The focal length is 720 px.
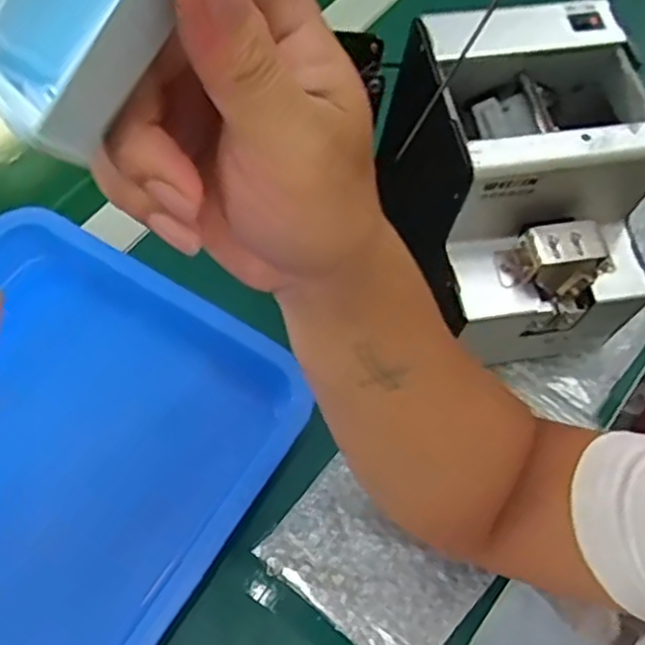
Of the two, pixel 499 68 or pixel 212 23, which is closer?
pixel 212 23

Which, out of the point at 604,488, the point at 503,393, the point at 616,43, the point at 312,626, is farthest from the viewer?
the point at 616,43

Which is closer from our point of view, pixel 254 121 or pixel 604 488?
pixel 254 121

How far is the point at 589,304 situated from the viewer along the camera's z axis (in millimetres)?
461

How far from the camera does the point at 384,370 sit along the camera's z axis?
0.960 feet

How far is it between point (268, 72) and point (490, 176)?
25.7 centimetres

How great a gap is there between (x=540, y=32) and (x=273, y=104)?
352mm

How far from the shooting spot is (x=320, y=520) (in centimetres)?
44.4

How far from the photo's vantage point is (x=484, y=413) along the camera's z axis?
0.349m

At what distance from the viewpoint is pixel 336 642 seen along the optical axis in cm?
41.5

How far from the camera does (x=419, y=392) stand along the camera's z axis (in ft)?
1.021

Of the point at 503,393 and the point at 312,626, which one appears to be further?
the point at 312,626

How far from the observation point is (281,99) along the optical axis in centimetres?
18.5

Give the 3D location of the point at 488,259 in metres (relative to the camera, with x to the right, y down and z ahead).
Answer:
(0.100, -0.038, 0.453)

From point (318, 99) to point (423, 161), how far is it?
31.3cm

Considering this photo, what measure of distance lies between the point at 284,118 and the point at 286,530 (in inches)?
12.36

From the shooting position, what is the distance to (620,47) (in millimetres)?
462

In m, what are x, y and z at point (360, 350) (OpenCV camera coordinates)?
(0.014, 0.011, 0.282)

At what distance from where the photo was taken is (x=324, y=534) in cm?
44.1

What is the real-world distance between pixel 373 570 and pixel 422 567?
0.101ft

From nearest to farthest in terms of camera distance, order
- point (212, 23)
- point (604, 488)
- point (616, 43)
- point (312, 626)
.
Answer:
1. point (212, 23)
2. point (604, 488)
3. point (312, 626)
4. point (616, 43)

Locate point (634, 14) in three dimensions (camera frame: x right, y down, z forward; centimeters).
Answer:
(29.2, -28.8, 73.5)

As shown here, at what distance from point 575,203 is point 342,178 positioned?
289mm
